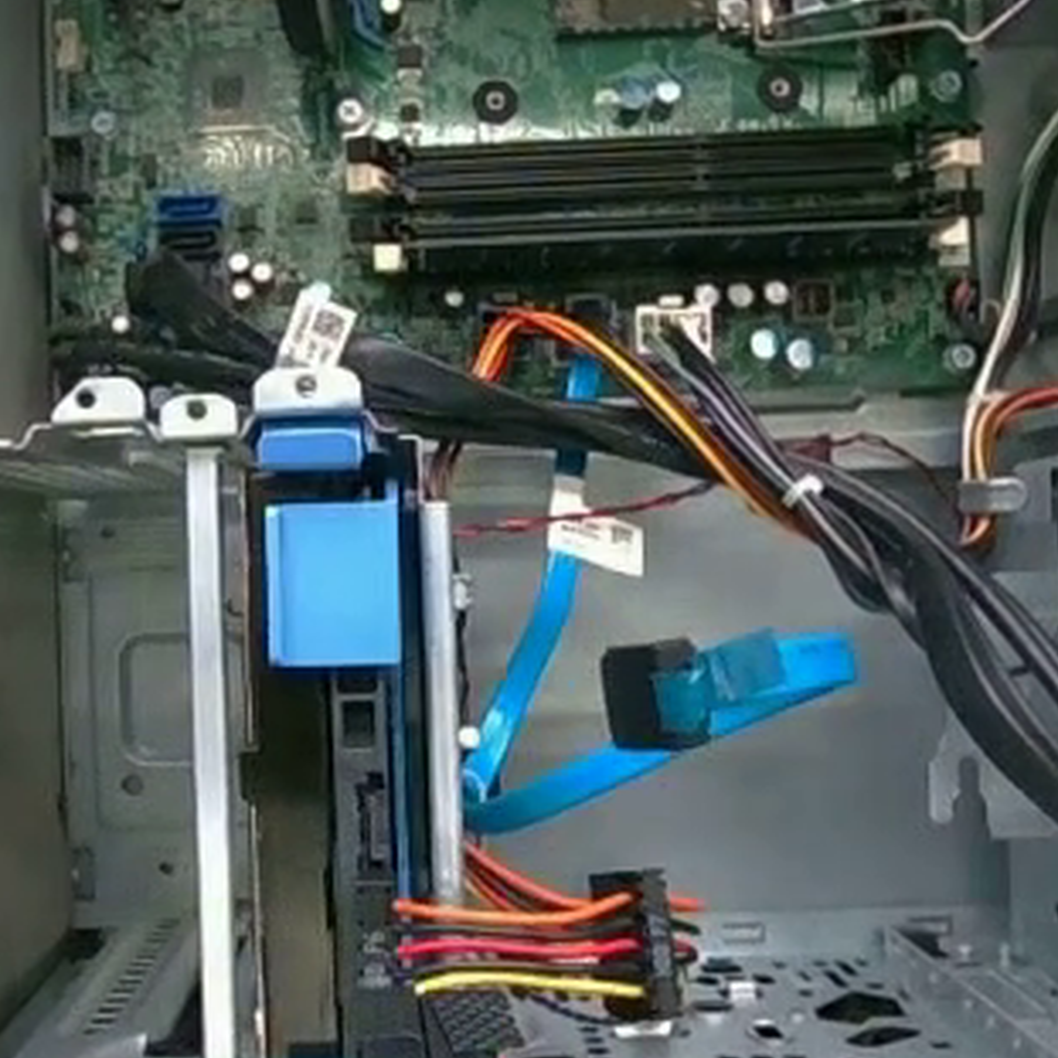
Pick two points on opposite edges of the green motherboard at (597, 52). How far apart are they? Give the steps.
Physical size ~ 24.0 cm
Opposite edges: (52, 52), (964, 52)
Size in pixels = 964 - 52 = 912 px
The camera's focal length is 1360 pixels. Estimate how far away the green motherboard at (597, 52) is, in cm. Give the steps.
Depth = focal length * physical size / size in pixels = 1360 * 24.0 / 912 = 35.8 cm
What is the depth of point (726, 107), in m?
0.356
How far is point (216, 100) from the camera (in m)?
0.362
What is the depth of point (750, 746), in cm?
36.8
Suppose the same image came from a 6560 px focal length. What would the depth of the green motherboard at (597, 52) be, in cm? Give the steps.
Depth = focal length * physical size / size in pixels = 6560 * 24.0 / 912 = 172.6 cm
